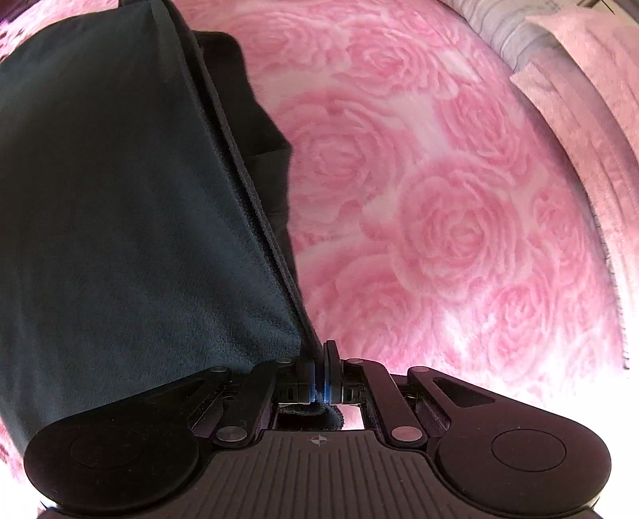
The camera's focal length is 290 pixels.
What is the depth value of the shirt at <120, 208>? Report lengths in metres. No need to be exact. 0.14 m.
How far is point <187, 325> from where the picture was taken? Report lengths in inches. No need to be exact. 6 in.
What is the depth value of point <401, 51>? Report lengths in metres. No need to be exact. 0.26 m.
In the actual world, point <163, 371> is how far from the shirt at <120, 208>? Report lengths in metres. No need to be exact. 0.10 m.
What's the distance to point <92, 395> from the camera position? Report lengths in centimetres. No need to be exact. 13 cm.
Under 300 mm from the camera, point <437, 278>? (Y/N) Y.
